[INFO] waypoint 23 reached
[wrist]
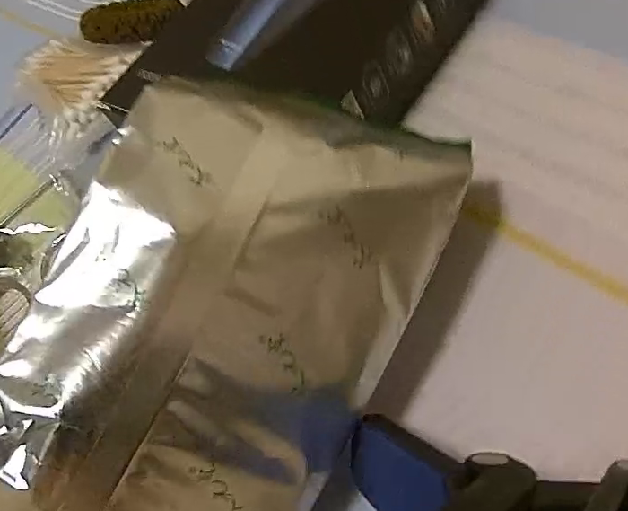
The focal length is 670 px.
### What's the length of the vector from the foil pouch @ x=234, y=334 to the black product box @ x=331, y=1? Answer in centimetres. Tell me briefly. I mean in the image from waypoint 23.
approx 12cm

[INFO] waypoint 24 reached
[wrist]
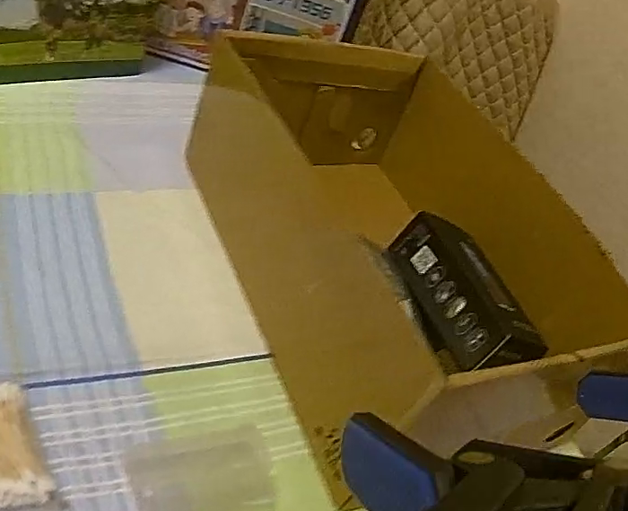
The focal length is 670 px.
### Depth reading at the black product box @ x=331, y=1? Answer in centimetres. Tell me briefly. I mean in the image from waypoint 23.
Around 20cm.

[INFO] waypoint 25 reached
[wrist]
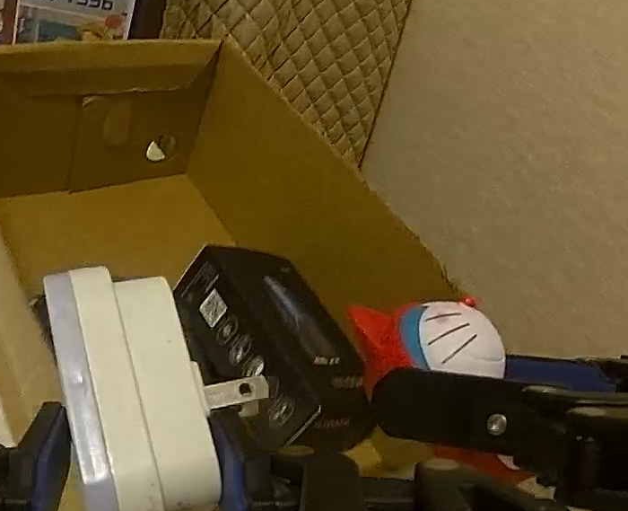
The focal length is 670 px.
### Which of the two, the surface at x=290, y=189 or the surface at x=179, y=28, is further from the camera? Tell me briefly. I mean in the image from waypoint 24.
The surface at x=179, y=28 is the more distant one.

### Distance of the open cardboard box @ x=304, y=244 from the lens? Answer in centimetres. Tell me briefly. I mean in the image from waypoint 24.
Somewhere near 40cm.

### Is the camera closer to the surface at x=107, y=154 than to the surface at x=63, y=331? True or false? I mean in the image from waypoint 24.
false

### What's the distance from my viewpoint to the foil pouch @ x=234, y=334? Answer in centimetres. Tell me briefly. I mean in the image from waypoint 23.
13cm, roughly.

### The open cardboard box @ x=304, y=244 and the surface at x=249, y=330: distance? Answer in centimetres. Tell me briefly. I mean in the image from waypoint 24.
Just about 9cm.

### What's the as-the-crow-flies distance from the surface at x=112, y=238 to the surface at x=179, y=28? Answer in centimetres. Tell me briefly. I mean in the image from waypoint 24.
I get 31cm.

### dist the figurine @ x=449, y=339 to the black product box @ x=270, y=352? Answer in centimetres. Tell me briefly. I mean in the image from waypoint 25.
Best guess: 19cm.

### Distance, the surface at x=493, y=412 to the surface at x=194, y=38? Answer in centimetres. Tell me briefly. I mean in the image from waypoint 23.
I get 15cm.

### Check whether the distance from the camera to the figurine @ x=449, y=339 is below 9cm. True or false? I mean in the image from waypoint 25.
false

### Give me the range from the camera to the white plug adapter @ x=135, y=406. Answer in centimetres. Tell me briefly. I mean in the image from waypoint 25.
Roughly 12cm from the viewpoint.

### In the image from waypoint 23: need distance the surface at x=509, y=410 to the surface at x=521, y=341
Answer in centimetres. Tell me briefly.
Somewhere around 2cm.

